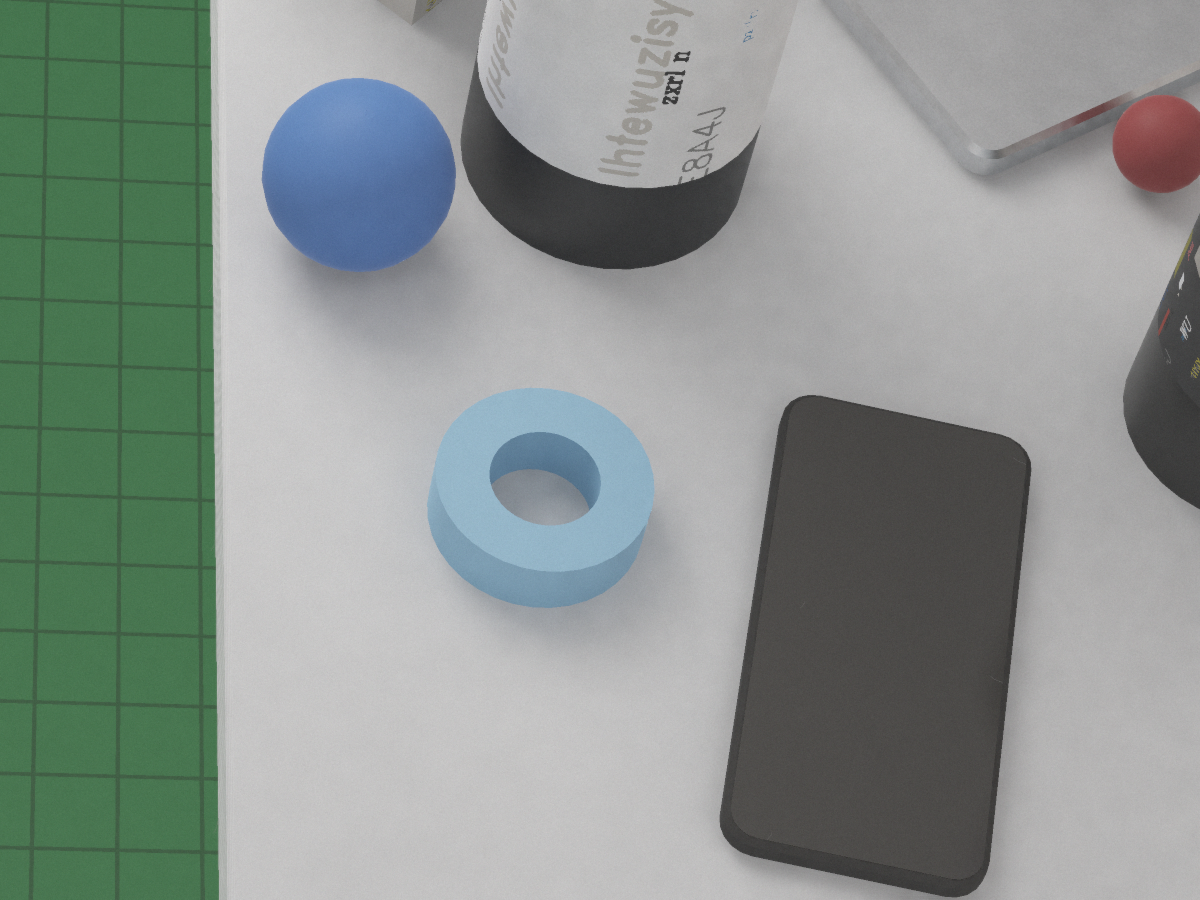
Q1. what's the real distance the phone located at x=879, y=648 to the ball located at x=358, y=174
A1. 201 millimetres

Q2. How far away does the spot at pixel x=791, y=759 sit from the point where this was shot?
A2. 1157 millimetres

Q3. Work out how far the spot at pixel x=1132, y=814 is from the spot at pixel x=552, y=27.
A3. 275 millimetres

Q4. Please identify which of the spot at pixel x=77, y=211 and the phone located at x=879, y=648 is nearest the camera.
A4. the phone located at x=879, y=648

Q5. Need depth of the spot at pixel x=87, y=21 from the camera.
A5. 2349 millimetres

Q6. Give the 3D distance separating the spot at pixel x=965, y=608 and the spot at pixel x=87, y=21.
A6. 1252 millimetres

